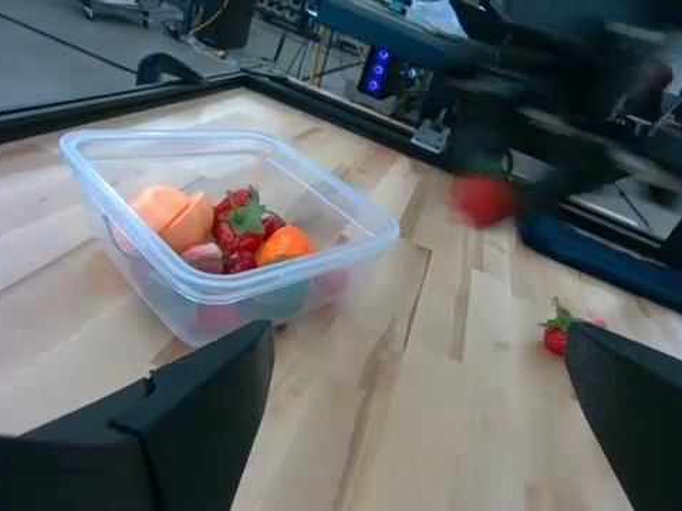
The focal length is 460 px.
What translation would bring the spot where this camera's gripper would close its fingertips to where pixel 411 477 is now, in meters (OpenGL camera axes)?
(0.019, -0.101, -0.138)

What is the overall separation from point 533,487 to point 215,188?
31.8cm

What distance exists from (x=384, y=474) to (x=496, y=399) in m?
0.113

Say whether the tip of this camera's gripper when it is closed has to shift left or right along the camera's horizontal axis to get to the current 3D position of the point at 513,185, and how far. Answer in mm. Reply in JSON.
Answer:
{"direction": "right", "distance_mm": 81}

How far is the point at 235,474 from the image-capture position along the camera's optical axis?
8.7 cm

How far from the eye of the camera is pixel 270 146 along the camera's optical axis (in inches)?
15.73

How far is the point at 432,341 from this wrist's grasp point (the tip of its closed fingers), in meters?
0.250

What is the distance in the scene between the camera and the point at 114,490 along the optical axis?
5.5 cm

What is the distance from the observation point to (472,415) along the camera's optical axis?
296mm

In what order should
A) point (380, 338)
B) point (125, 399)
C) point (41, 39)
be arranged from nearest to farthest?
point (125, 399) → point (380, 338) → point (41, 39)

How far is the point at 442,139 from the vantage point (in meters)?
0.725

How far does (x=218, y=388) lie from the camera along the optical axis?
0.079 m

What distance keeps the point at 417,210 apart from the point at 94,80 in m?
2.373

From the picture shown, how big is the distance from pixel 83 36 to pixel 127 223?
10.377ft

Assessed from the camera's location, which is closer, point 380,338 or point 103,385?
point 103,385

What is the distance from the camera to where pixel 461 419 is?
0.290 metres

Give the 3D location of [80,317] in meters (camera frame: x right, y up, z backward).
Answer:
(-0.150, -0.036, -0.278)

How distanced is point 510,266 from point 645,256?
0.998ft

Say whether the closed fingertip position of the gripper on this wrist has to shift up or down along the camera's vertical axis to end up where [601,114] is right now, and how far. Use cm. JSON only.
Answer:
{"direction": "up", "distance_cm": 9.7}

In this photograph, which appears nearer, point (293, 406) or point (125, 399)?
point (125, 399)

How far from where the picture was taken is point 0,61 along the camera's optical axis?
223.0cm

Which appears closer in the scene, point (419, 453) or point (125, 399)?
point (125, 399)

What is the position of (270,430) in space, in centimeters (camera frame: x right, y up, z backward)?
(-3.7, -9.4, -24.8)

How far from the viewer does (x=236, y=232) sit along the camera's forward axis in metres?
0.333

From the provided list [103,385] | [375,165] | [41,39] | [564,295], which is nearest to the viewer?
[103,385]

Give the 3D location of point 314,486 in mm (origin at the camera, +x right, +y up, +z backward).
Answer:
(-13, -114, -228)
